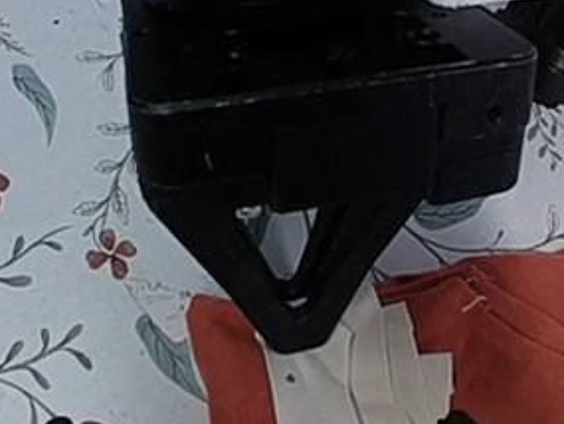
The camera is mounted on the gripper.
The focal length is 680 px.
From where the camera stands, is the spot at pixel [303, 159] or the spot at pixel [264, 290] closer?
The spot at pixel [303, 159]
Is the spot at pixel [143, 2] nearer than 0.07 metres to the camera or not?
No
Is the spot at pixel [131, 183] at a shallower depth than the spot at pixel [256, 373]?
No
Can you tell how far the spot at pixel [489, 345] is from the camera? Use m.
Approx. 0.207 metres
